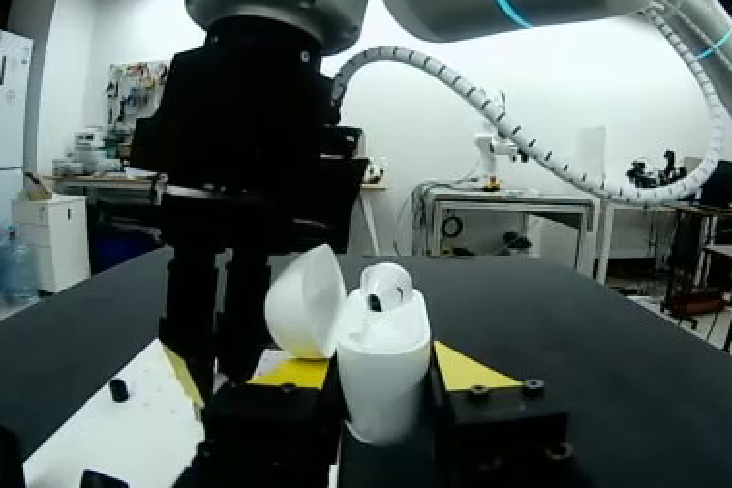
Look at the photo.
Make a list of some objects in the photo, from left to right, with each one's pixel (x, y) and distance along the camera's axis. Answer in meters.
white cabinet: [55, 229]; 1.908 m
white workbench: [579, 213]; 2.319 m

